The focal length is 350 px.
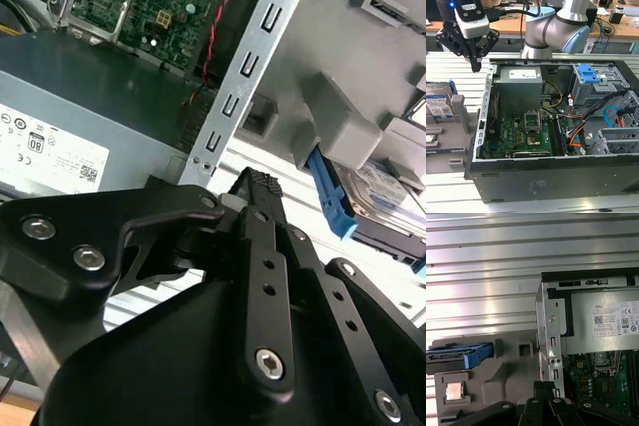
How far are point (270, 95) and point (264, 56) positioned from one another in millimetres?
181

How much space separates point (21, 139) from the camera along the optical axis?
216 mm

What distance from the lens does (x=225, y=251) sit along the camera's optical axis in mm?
111

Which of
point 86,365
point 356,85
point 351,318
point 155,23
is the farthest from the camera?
point 356,85

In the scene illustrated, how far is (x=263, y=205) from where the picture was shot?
0.442ft

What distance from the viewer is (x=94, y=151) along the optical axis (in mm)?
216

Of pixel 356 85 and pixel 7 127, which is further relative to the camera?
pixel 356 85

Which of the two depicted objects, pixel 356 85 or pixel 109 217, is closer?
pixel 109 217

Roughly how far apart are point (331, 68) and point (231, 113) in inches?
7.35

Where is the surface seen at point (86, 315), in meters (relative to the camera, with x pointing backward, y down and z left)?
(-0.073, 0.021, 0.026)

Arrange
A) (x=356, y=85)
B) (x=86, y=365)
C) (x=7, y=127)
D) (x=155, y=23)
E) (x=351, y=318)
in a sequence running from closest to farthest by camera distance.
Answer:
(x=86, y=365), (x=351, y=318), (x=7, y=127), (x=155, y=23), (x=356, y=85)

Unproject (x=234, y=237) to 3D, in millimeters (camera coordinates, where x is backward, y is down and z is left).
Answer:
(-112, 8, -7)

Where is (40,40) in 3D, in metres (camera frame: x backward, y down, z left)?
(-0.254, -0.123, 0.122)

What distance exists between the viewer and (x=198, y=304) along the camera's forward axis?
81 mm

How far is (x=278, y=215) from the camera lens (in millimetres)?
133

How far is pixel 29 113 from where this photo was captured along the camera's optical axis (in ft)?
0.679

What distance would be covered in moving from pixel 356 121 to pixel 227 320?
6.70 inches

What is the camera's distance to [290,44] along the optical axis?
1.019 ft

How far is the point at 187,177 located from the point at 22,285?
141 mm

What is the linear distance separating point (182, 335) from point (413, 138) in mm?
348

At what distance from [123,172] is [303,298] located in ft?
0.509

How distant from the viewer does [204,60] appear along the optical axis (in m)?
0.181
